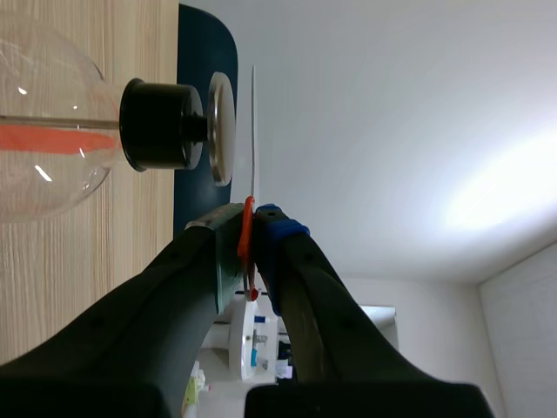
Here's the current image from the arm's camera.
Tell me the distance from the viewpoint to the disc at pixel (222,129).

0.13 m

does pixel (375,296) exceed 1 m in distance from the camera
(yes/no)

yes

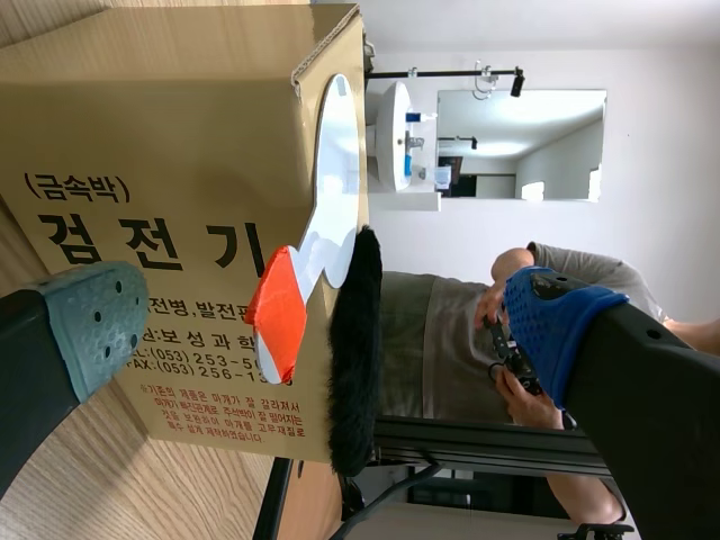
Tell me the distance from the viewpoint to pixel (513,61).

2.28 m

does pixel (339,394) exceed 0.31 m in distance from the camera
(yes/no)

no

